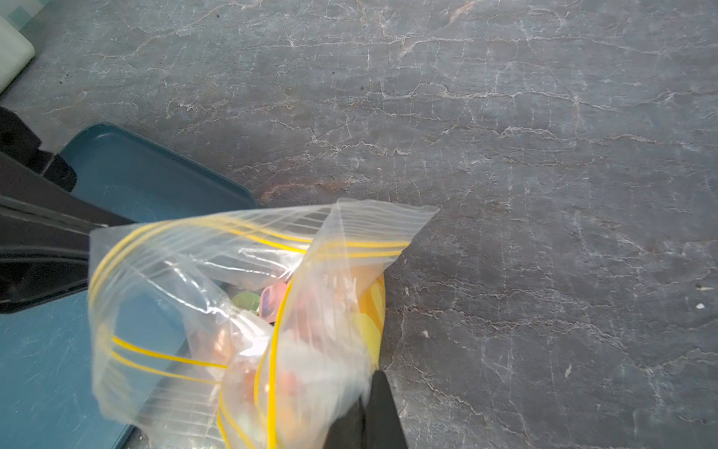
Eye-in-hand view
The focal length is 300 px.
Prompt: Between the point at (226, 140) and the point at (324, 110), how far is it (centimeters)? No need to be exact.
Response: 11 cm.

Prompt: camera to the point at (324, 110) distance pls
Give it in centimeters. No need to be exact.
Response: 31 cm.

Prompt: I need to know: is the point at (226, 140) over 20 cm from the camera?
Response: Yes.

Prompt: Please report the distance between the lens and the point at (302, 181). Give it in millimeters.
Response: 278 mm.

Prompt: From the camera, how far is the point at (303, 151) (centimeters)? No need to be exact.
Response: 29 cm.

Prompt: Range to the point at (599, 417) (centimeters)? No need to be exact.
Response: 17 cm.

